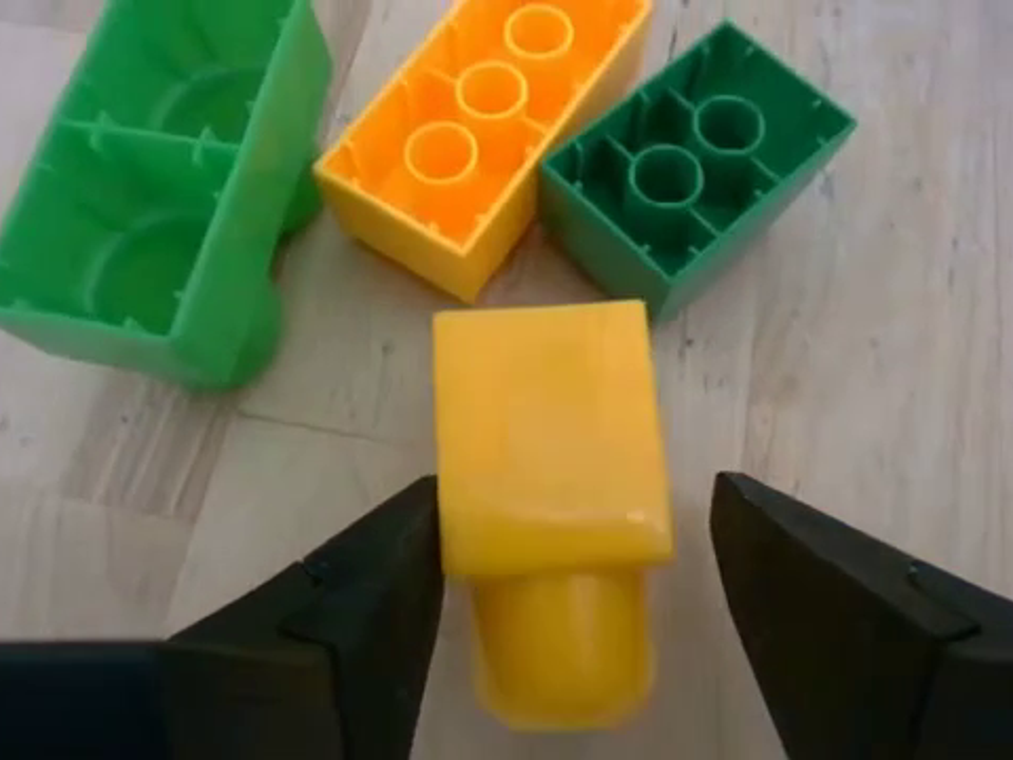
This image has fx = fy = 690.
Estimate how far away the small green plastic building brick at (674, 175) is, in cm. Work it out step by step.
True span ≈ 5.1 cm
Edge pixels: (581, 265), (787, 68)
Apparent span = √((787 - 581)² + (265 - 68)²) = 285 px
Distance = focal length × true span / apparent span = 690 × 5.1 / 285 = 12.3 cm
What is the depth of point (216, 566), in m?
0.123
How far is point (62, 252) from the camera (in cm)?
10.3
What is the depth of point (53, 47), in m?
0.159
